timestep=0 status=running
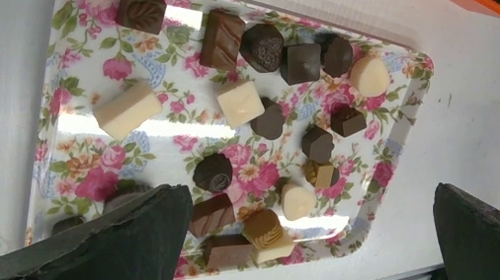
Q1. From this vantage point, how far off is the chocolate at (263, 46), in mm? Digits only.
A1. 281

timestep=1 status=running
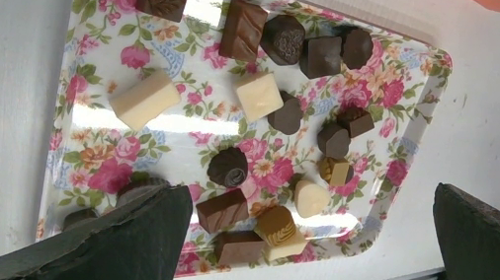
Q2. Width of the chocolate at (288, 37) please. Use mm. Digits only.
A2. 26

